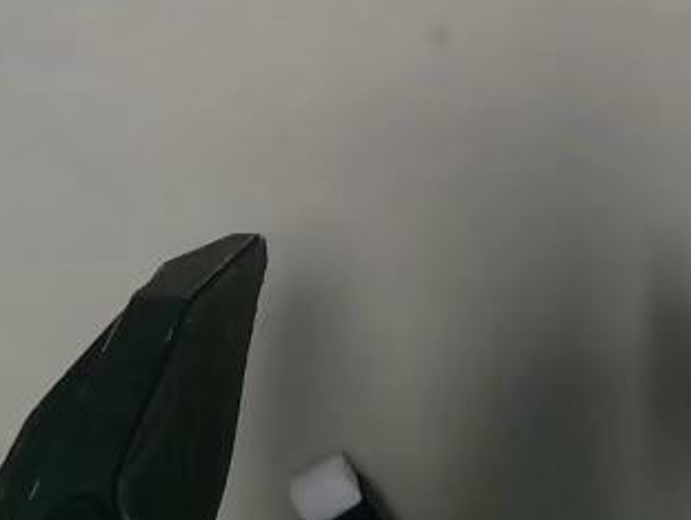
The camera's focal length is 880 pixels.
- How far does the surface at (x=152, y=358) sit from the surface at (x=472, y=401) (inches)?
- 3.6 inches
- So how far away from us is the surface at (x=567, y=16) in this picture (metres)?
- 0.154 metres
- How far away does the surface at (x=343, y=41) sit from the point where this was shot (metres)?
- 0.152 metres
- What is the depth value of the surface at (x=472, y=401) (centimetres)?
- 16.8 centimetres
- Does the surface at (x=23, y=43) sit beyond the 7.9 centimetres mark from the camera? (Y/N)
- Y
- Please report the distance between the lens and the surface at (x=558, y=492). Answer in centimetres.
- 17.4 centimetres
